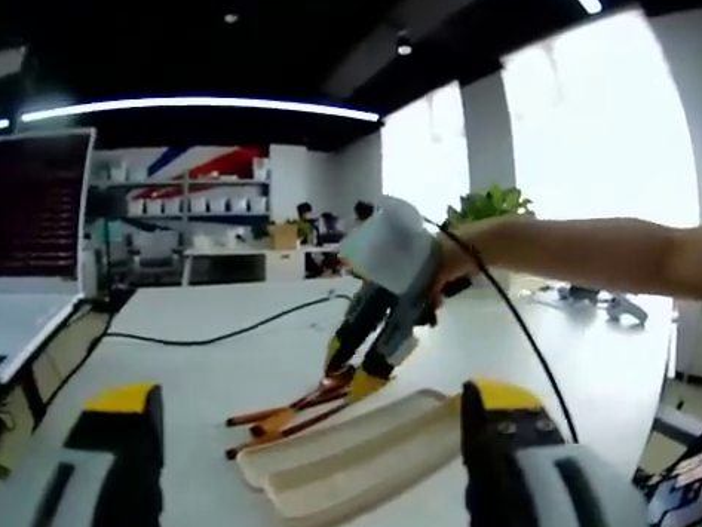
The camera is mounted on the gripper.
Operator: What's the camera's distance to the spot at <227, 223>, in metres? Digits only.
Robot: 4.73
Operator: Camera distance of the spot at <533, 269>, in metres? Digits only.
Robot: 0.26
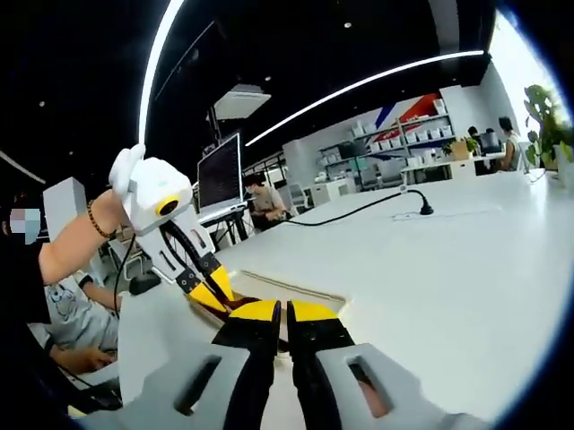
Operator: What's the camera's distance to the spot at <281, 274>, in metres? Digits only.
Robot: 0.30
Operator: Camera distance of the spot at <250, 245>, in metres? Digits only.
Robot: 0.55
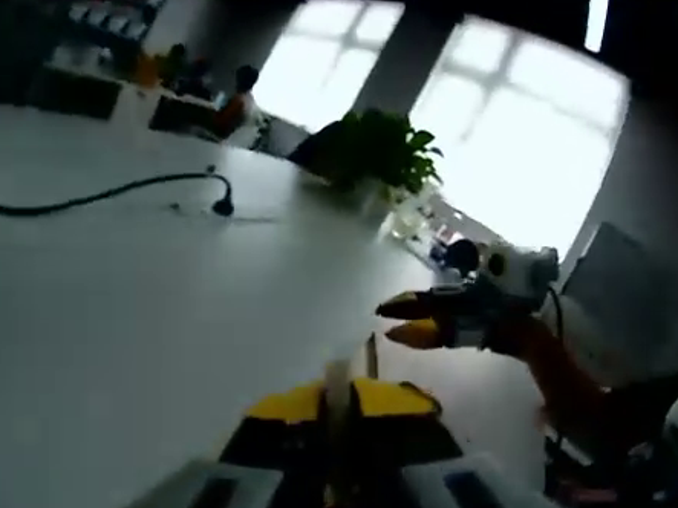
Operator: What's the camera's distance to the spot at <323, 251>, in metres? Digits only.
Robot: 0.54
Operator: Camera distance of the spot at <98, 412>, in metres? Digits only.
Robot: 0.13
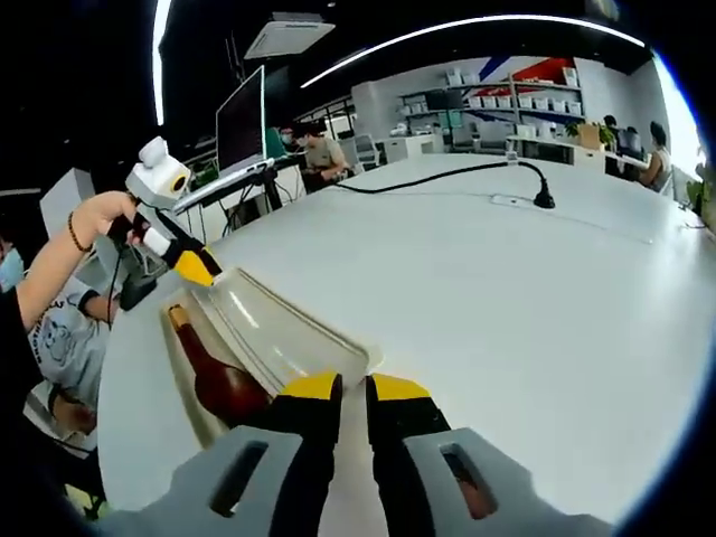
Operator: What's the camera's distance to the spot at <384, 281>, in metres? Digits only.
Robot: 0.20
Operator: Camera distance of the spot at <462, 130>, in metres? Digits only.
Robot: 3.86
